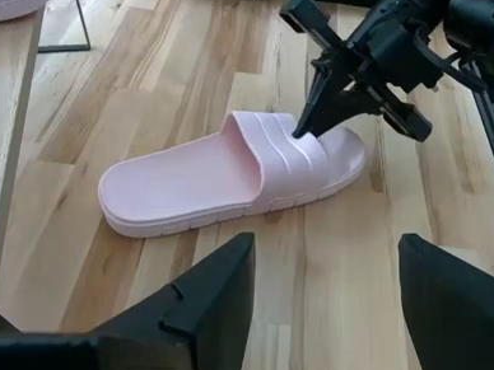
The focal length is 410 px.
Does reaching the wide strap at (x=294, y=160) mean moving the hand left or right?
left
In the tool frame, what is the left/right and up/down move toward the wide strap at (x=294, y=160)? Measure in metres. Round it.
left: 0.01 / down: 0.05
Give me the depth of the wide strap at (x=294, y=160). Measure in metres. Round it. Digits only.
0.37
